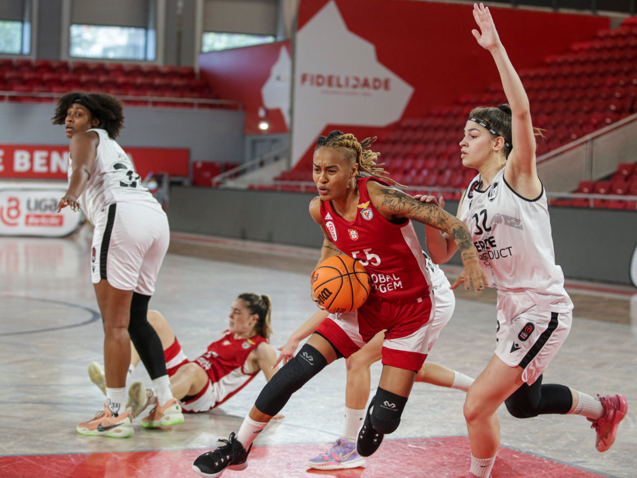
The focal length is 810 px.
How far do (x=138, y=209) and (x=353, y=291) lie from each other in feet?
5.08

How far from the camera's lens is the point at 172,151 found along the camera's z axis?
26.0 metres

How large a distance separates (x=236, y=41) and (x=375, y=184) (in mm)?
27388

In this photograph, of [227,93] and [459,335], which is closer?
[459,335]

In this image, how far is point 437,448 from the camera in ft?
14.5

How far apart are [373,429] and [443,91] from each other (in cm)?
1902

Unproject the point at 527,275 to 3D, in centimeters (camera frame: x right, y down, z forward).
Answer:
(93, 16, 359)

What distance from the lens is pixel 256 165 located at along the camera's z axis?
2540 centimetres

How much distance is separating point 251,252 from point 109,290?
11.9 meters

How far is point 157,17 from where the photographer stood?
29.0 m

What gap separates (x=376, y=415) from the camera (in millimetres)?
3736

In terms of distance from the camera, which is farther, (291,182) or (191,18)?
(191,18)

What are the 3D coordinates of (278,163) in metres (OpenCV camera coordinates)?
(-1.13, -2.17, 23.34)

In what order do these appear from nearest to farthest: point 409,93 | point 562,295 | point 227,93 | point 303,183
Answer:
point 562,295
point 303,183
point 409,93
point 227,93

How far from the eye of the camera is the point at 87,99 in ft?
15.9

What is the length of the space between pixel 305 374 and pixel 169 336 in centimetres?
175

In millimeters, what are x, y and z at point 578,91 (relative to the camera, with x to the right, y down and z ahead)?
(5877, -3342, 18259)

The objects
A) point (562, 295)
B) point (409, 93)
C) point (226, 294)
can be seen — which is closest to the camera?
point (562, 295)

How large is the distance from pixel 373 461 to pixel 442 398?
1428mm

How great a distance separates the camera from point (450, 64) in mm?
21928

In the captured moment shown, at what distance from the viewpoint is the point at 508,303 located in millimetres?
3660

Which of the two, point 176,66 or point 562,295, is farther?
point 176,66

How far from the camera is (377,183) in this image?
385 centimetres
